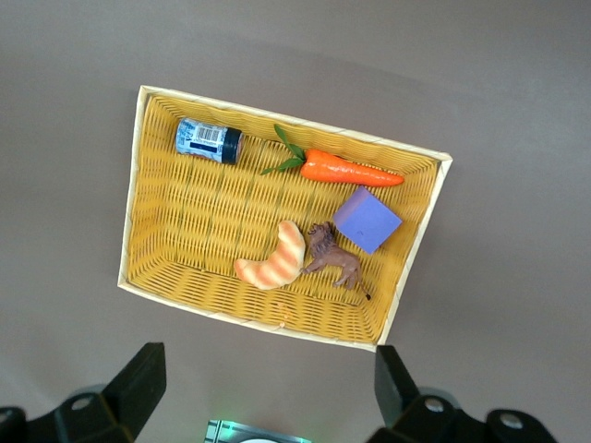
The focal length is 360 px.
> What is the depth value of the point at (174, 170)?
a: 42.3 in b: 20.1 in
b
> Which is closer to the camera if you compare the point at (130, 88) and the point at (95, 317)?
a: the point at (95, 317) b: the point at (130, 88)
b
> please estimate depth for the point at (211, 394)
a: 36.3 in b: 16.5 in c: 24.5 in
c
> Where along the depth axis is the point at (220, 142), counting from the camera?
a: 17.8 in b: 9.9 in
a
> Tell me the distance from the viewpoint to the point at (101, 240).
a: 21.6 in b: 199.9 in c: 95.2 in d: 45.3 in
a
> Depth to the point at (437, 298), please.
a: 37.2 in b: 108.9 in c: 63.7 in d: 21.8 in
d
